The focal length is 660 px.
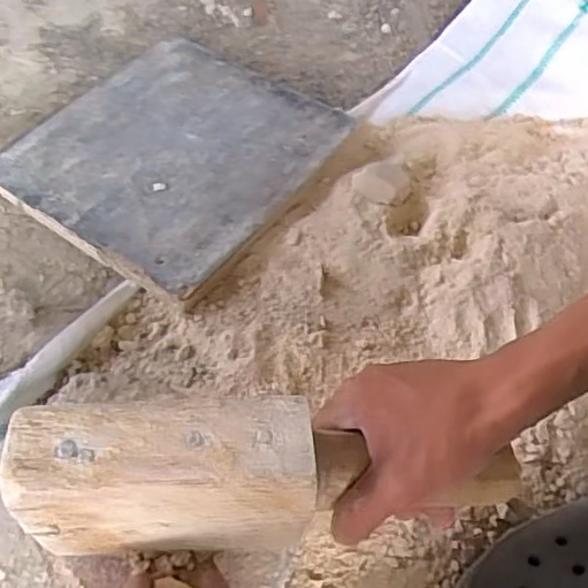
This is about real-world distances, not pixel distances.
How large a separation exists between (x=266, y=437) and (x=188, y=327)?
0.204m

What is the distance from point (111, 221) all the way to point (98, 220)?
0.010 metres

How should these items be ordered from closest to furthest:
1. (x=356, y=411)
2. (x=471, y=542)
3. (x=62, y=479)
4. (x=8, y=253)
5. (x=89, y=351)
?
(x=62, y=479) < (x=356, y=411) < (x=471, y=542) < (x=89, y=351) < (x=8, y=253)

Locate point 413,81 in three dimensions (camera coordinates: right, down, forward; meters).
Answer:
(0.122, -0.217, 0.667)

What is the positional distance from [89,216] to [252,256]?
0.453ft

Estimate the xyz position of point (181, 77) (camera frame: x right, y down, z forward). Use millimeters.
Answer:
(-108, -208, 635)

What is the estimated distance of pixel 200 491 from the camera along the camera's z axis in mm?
307

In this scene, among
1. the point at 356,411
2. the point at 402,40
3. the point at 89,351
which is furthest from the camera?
the point at 402,40

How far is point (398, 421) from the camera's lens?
0.329 meters

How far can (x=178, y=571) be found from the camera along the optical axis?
1.261 ft

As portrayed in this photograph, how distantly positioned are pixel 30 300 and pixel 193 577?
10.40 inches

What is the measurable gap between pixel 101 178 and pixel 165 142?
0.213ft

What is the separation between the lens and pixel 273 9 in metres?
0.721

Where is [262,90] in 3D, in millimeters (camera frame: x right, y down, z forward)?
(-29, -192, 621)

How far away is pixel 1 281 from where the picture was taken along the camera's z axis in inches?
21.44

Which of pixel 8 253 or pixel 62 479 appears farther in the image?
pixel 8 253

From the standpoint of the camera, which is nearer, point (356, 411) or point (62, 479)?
point (62, 479)

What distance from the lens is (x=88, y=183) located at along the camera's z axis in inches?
22.18

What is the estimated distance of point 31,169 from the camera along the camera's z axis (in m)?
0.572

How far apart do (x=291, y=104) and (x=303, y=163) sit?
79 millimetres

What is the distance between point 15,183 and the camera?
56.4 centimetres

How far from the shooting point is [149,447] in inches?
12.08

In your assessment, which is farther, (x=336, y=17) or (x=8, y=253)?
(x=336, y=17)
